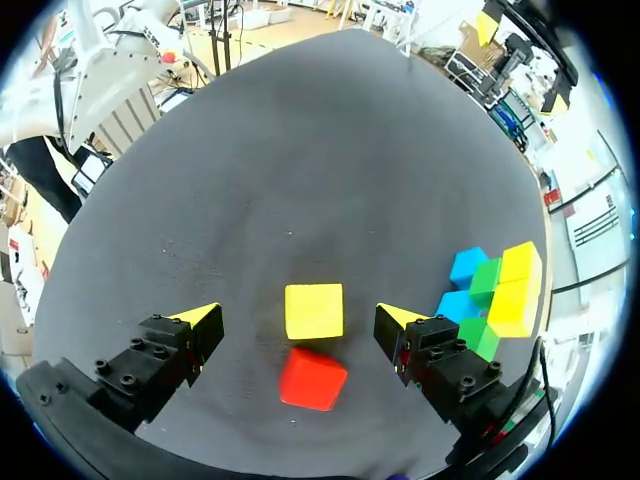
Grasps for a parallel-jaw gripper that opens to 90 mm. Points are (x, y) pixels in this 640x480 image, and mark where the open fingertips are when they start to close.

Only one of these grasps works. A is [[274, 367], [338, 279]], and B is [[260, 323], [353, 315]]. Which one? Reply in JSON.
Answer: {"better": "B", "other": "blocked"}

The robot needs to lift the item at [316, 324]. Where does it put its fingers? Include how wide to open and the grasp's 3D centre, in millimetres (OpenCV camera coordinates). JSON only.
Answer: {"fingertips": [[265, 309], [347, 306]], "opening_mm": 52, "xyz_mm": [0, 46, 124]}

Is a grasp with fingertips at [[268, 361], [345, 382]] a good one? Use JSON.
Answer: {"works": true}

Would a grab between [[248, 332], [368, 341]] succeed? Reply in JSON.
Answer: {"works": false, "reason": "slips"}

